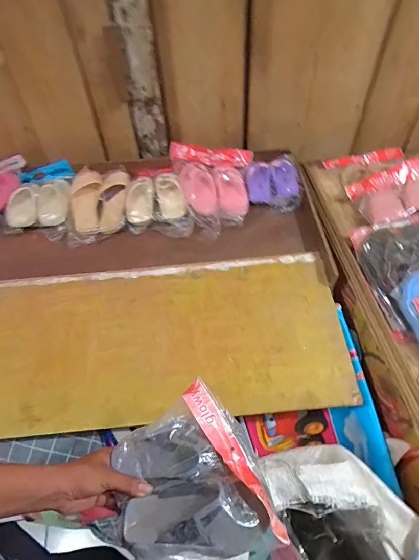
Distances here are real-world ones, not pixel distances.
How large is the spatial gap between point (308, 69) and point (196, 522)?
1.158 m

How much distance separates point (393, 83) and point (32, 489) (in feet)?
4.471

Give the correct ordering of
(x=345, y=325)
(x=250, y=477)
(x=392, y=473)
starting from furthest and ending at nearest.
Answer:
1. (x=345, y=325)
2. (x=392, y=473)
3. (x=250, y=477)

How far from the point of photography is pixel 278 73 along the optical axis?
1.071 m

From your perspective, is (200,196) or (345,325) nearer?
(345,325)

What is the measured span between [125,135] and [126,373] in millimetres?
766

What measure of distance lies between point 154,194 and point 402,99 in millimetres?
867

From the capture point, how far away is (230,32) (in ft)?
3.441

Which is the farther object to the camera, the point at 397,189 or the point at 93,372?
the point at 397,189

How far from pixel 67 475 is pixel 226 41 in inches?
44.41

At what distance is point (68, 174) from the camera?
111.2cm

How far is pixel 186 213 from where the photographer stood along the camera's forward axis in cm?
103.4

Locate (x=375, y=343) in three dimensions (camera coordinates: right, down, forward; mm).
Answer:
(373, 144, 810)

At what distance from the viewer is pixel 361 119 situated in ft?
3.935

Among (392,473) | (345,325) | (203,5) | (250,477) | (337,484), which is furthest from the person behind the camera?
(203,5)

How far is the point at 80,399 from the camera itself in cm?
76.2

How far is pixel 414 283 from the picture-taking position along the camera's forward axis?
0.815 metres

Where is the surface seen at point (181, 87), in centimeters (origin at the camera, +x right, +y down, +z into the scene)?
(-8.5, -58.0, 108.3)

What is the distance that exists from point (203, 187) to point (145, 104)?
0.958ft

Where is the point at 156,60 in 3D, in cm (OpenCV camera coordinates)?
(-14.6, -60.4, 99.2)

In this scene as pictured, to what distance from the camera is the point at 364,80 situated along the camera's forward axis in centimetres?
110.6

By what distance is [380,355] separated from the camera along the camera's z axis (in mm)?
796

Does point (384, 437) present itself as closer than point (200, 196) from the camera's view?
Yes
